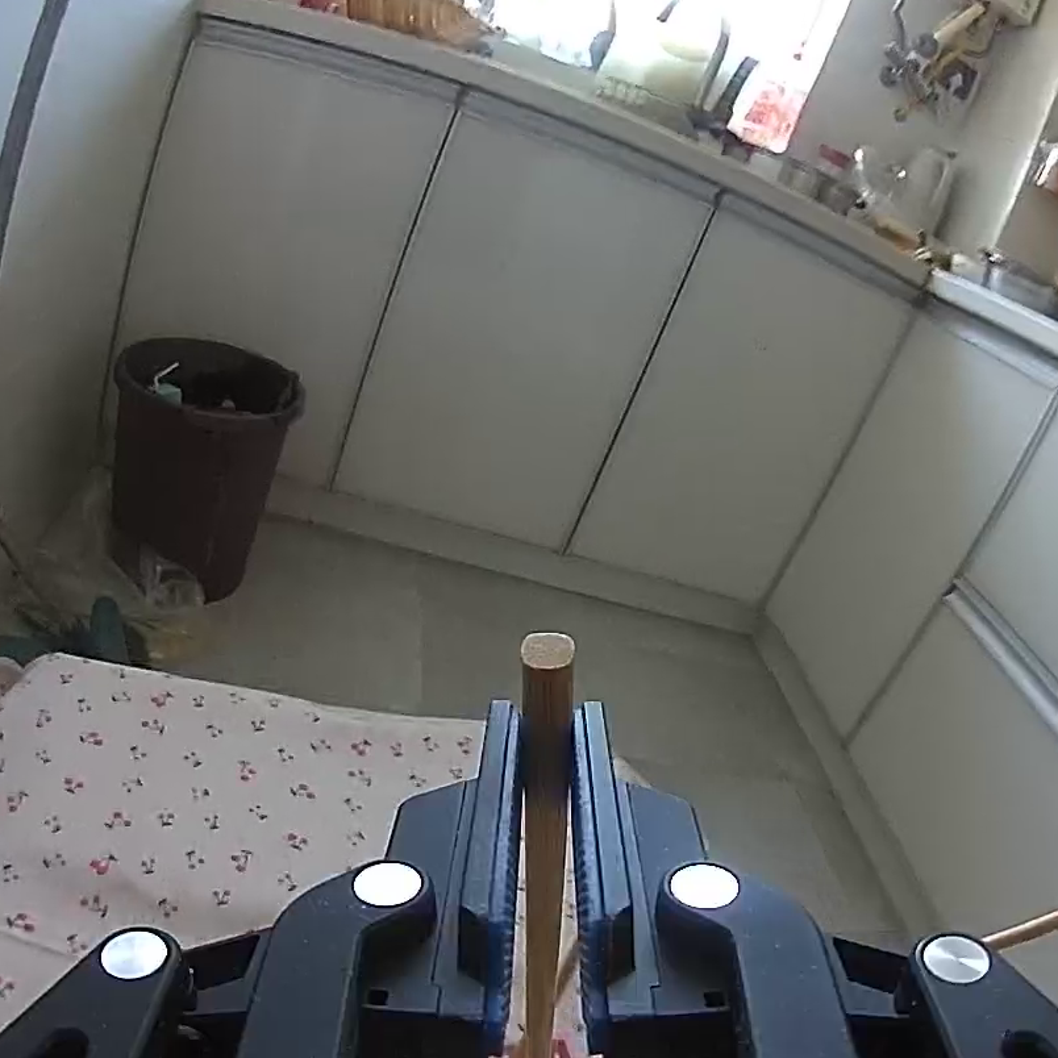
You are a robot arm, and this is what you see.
1. narrower than 300 mm, the cabinets?
(A) Yes
(B) No
(B) No
2. Which one is more distant from the lens: the cloth-covered table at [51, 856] or the cabinets?
(A) the cloth-covered table
(B) the cabinets
(B) the cabinets
3. What is the depth value of the chopstick?
(A) 78 mm
(B) 116 mm
(B) 116 mm
4. Distance of the cloth-covered table relative to the cabinets at [552, 328]?
(A) 445 mm
(B) 662 mm
(C) 1462 mm
(D) 984 mm
(D) 984 mm
